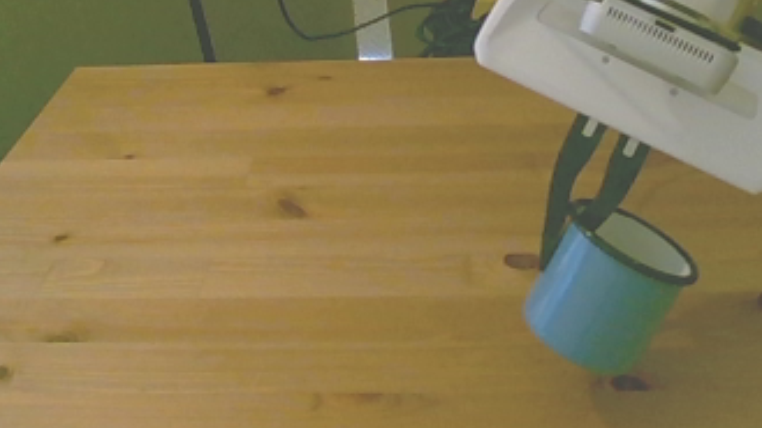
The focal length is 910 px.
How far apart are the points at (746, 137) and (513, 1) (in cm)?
16.0
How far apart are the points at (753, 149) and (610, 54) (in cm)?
10.0
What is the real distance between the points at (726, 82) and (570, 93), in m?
0.091
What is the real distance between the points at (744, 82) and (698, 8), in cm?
5.5
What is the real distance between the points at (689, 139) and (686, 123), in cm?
1.0
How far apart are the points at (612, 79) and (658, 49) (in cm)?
3.3
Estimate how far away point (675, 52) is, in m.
0.541
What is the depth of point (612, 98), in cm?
54.6
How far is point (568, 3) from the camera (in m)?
0.552
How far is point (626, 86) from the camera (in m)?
0.545
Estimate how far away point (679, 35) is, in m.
0.529
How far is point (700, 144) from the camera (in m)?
0.539
